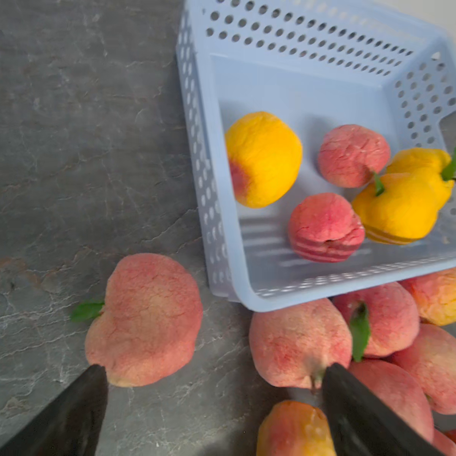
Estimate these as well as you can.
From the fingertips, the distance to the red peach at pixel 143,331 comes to 59mm.
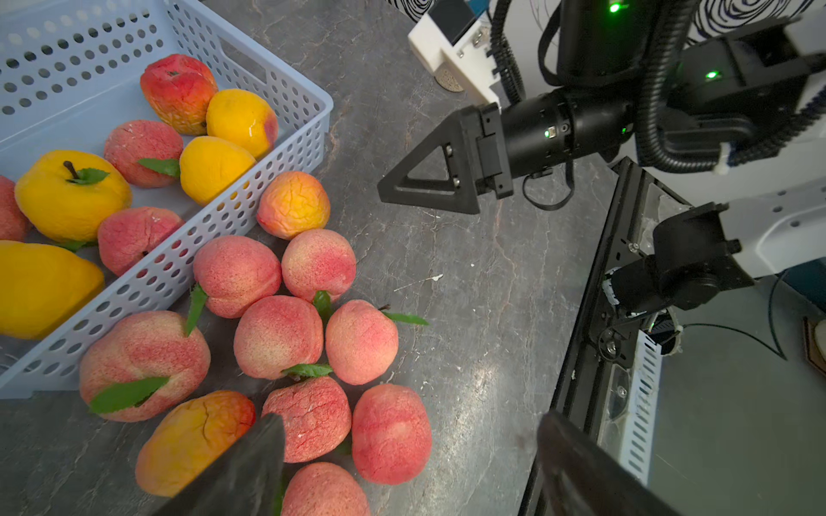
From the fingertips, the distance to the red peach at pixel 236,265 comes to 211mm.
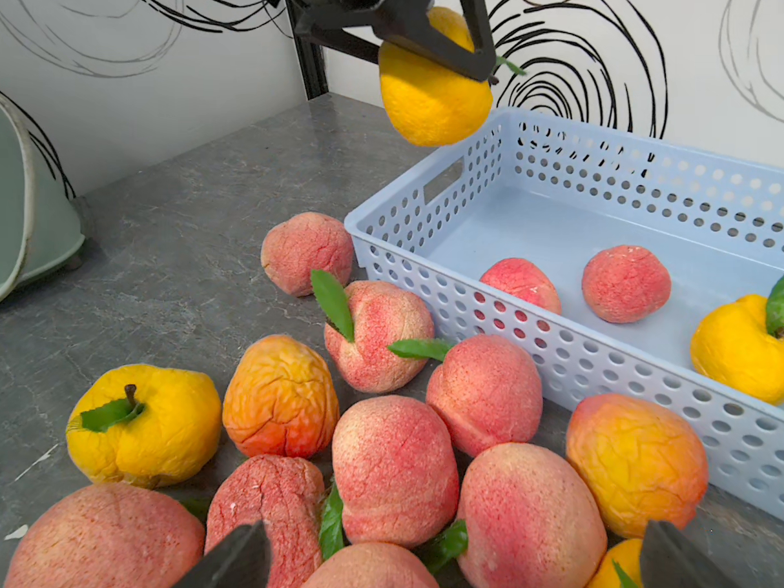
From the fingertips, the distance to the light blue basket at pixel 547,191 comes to 430mm.
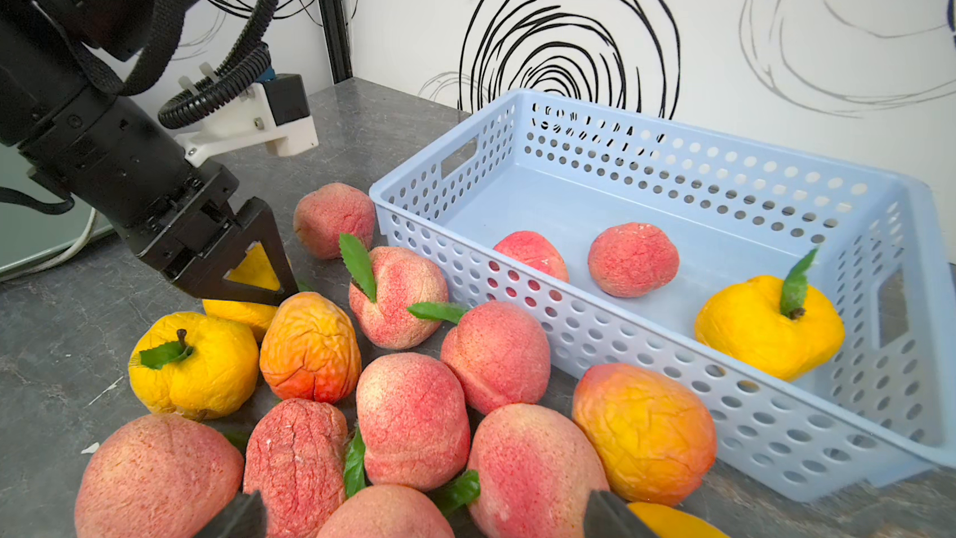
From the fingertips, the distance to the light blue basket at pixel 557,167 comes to 427mm.
